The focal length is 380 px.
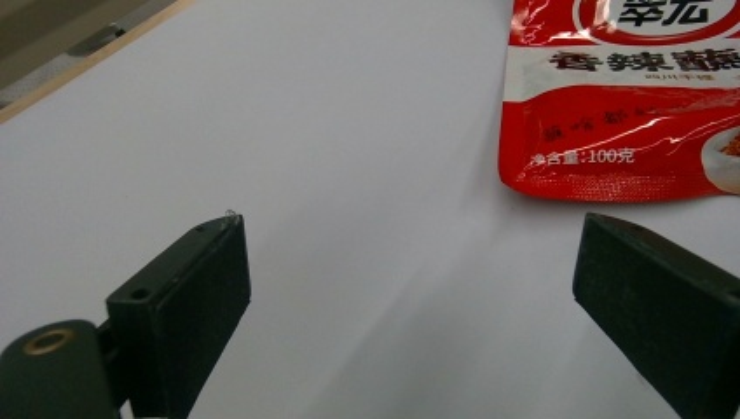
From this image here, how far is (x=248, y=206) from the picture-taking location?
7.83 inches

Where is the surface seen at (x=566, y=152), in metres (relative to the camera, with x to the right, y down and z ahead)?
(0.080, -0.023, 0.154)

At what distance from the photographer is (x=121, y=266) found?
194mm

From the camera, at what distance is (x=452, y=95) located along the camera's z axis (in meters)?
0.216

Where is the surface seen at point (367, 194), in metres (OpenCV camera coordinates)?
(-0.002, -0.007, 0.187)

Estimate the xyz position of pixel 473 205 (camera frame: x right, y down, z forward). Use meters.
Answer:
(0.047, -0.002, 0.171)

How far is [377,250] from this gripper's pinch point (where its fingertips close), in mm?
56

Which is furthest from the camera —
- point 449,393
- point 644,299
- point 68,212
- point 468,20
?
point 468,20

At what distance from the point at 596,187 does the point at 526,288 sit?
1.97 inches

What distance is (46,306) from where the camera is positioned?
7.44 inches

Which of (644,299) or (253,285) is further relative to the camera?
(253,285)

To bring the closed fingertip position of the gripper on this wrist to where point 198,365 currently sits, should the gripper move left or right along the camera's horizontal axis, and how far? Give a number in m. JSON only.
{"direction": "left", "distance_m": 0.043}

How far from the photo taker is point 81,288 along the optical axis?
0.191 meters

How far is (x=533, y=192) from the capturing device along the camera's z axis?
0.153 meters

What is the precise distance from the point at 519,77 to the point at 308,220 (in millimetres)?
137

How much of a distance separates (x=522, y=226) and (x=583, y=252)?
69 mm

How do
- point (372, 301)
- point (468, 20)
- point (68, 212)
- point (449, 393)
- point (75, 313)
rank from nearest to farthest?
point (449, 393) < point (372, 301) < point (75, 313) < point (68, 212) < point (468, 20)

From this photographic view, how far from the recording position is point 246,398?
14.3 cm

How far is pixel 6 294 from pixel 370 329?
0.200 meters

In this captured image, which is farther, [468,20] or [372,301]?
[468,20]

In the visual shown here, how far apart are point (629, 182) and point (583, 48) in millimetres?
101

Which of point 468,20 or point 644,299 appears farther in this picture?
point 468,20

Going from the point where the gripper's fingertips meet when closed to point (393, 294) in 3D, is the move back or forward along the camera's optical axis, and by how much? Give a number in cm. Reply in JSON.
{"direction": "forward", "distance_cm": 4.1}

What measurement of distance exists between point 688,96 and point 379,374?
6.73 inches

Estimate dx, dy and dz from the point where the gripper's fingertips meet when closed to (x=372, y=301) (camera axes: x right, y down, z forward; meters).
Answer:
(-0.009, 0.030, 0.041)

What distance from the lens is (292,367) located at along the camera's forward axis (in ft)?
0.479

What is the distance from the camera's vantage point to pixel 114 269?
0.635 feet
